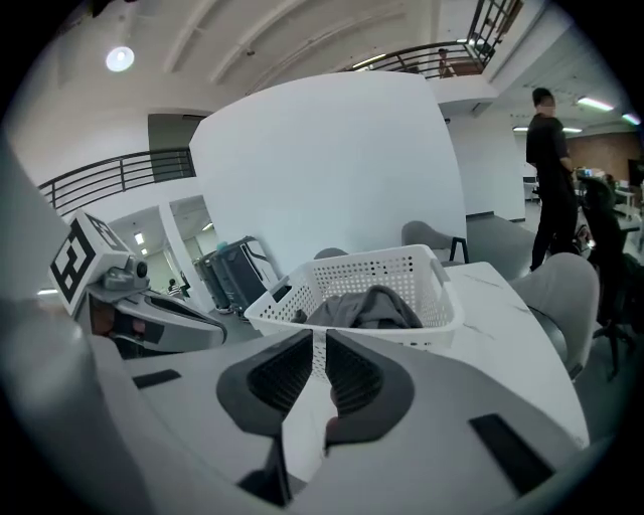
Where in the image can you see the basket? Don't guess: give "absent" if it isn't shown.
363,266
